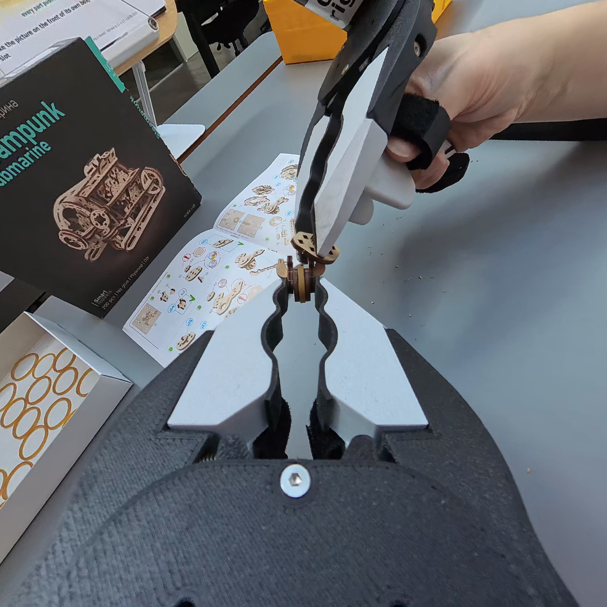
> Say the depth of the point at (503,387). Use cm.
approximately 16.1 centimetres
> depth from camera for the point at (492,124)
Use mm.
approximately 177 millimetres
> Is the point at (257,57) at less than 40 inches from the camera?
yep
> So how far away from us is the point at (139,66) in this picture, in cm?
approximately 38.1 centimetres
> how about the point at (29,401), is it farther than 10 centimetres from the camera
yep
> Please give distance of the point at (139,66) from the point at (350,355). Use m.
approximately 0.542 metres
